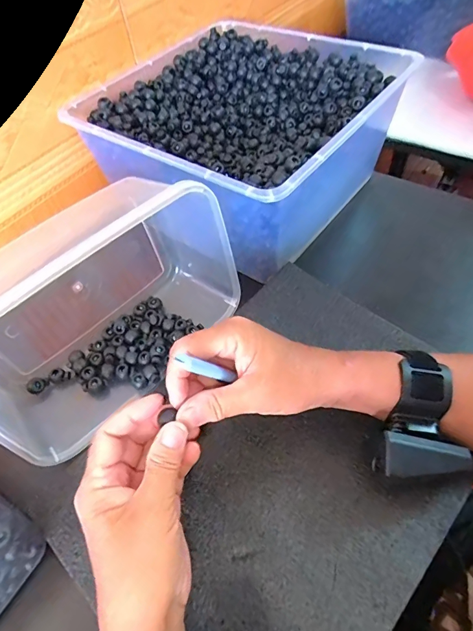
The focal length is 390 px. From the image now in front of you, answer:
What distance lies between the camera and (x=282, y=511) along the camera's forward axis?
300 millimetres

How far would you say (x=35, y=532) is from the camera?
297 mm

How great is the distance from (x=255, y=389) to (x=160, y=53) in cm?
46.5

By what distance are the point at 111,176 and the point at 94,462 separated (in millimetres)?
357

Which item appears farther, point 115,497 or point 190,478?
point 190,478

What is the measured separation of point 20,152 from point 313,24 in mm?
634

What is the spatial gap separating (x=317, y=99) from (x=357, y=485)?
1.408ft

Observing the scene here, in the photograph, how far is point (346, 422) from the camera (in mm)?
331

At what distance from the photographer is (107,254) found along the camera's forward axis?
38.4 cm

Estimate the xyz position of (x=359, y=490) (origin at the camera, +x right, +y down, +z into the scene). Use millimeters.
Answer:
(94, 134, 303)

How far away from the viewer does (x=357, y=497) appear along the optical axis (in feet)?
0.984

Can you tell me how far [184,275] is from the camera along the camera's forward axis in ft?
1.429

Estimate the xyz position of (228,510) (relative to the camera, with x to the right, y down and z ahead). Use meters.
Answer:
(-0.006, 0.150, 0.304)

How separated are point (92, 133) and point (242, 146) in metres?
0.176

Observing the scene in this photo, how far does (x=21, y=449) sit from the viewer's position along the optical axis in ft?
0.997

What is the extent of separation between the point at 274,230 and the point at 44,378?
26.6 centimetres

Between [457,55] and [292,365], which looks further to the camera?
[457,55]

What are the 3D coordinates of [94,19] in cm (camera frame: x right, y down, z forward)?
(-15.5, -32.2, 42.8)

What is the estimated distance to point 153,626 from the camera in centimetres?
20.2

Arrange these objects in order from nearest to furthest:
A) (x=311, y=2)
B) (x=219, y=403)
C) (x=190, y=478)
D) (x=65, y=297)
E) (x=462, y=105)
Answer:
(x=219, y=403) → (x=190, y=478) → (x=65, y=297) → (x=462, y=105) → (x=311, y=2)

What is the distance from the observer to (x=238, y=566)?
11.06 inches

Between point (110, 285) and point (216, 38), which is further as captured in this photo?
point (216, 38)

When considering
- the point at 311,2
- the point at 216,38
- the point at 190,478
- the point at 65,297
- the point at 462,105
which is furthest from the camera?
the point at 311,2
